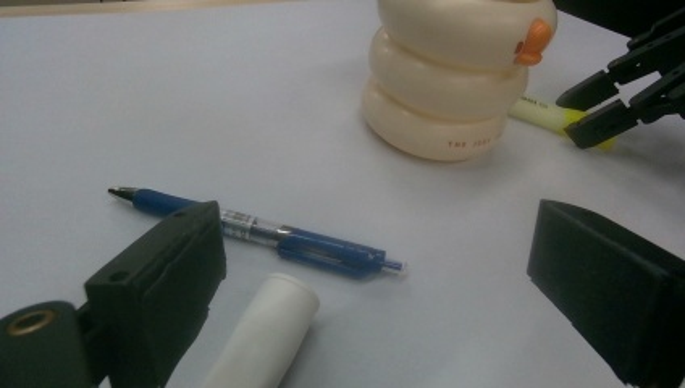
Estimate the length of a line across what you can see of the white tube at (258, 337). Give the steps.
Physical size: about 2.3 cm
Endpoints: (236, 325), (293, 358)
Size in the image = sqrt((293 - 236)^2 + (358 - 325)^2) = 66 px
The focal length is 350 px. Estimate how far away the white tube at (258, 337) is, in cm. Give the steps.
Depth = focal length * physical size / size in the image = 350 * 2.3 / 66 = 12.2 cm
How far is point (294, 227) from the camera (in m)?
0.182
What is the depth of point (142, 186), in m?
0.189
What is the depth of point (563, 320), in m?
0.163
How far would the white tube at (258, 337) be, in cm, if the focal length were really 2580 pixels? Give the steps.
Depth = focal length * physical size / size in the image = 2580 * 2.3 / 66 = 89.9 cm
